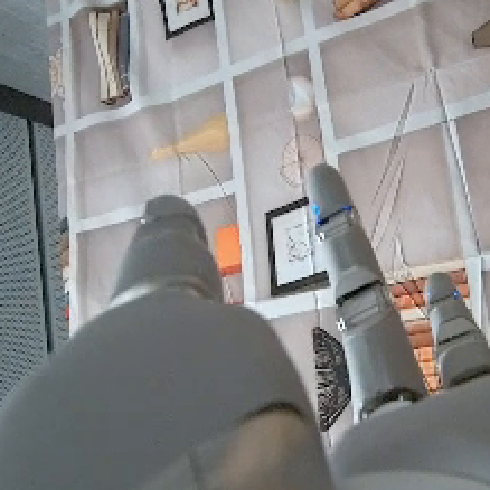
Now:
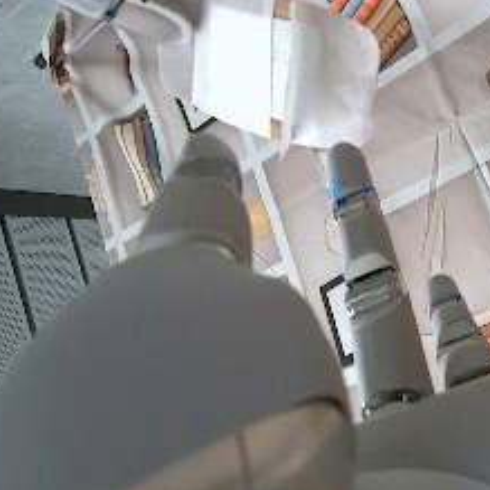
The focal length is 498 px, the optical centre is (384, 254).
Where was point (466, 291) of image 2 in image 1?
[410, 242]
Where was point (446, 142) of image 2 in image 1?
[420, 91]
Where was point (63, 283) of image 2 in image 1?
[10, 183]
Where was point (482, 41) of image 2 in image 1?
out of view
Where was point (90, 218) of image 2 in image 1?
[54, 127]
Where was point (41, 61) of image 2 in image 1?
out of view
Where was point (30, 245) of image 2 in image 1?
out of view
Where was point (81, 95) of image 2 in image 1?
out of view
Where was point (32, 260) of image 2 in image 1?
out of view
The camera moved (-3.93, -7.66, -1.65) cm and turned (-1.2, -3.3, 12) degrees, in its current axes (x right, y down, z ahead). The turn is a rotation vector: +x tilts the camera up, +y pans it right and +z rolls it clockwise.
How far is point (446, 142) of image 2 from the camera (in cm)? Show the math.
Same point in image 1: (420, 91)
Lens distortion: small, but non-square pixels can throw off triangulation
Depth by eye ~ 62.3 cm
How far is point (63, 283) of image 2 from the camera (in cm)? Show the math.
Same point in image 1: (10, 183)
Lens distortion: small, but non-square pixels can throw off triangulation
Depth by eye ~ 151.2 cm
